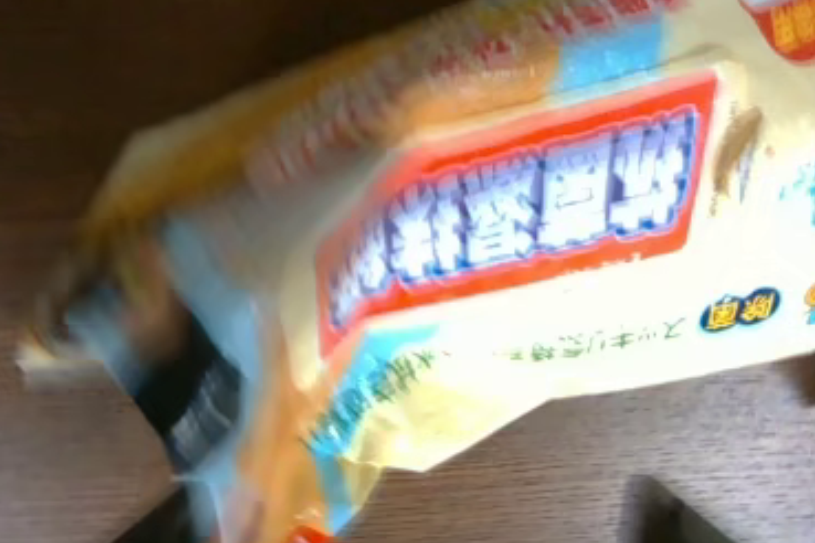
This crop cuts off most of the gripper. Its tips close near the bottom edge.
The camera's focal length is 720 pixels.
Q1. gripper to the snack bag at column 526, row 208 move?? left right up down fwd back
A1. The fingertips need to go 0.8 in to the right, 0.8 in up and 2.3 in forward.

